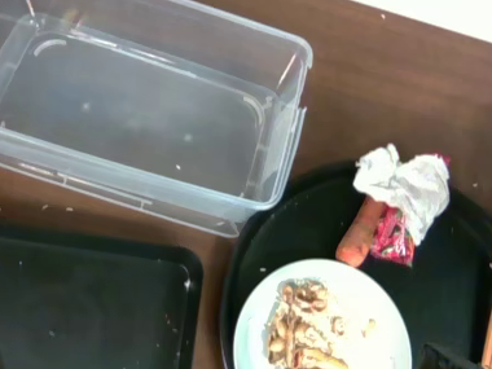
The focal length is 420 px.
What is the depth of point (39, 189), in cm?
44.4
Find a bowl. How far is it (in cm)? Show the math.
Pixel: (361, 295)
Edges: (234, 356), (411, 356)
Size in the image = 411 - 234 = 177 px
Actual size ~ 18.7 cm
Depth = focal length * actual size / size in the image = 420 * 18.7 / 177 = 44.4 cm
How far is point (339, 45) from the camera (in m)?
0.555
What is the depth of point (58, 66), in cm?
48.3
